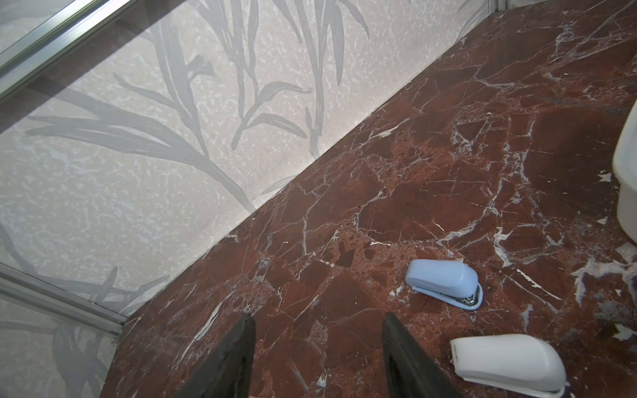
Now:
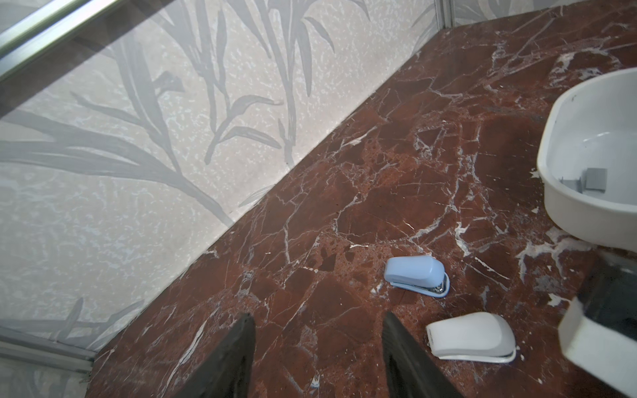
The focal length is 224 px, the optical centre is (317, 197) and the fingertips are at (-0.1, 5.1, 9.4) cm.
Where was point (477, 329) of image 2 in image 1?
[514, 354]
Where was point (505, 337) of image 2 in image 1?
[552, 369]
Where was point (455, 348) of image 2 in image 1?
[485, 371]
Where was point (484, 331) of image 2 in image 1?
[524, 357]
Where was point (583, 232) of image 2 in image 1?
out of view
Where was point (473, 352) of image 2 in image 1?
[507, 380]
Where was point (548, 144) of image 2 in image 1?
[630, 141]
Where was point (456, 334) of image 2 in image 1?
[487, 356]
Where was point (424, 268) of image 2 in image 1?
[452, 275]
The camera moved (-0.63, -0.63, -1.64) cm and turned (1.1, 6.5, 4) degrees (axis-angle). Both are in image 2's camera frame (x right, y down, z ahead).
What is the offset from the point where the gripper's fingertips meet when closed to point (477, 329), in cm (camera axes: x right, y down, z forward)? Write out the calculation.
In image 1: (514, 354)
Lens distortion: small
Corrected for the turn = (514, 354) rotated by (-1.1, -6.5, -4) degrees = (484, 334)
Shift in x = 484 - 477 = 7 px, too small to triangulate
Depth: about 17.3 cm
Right of the camera: about 12.4 cm
Down from the camera: about 9.6 cm
From the fingertips = (right, down, depth) - fingertips = (12.4, 9.6, 17.3) - (-0.1, 5.1, 9.4) = (12.5, 4.5, 7.9) cm
Would closing now pinch that exact spot? no
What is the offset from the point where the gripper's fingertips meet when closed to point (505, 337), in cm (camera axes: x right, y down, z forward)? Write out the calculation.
In image 1: (552, 369)
Lens distortion: small, but non-square pixels can throw off triangulation
Depth: about 16.4 cm
Right of the camera: about 13.8 cm
Down from the camera: about 9.6 cm
From the fingertips = (right, down, depth) - fingertips = (13.8, 9.6, 16.4) - (-0.1, 5.1, 9.4) = (13.9, 4.5, 7.0) cm
Would closing now pinch that exact spot? no
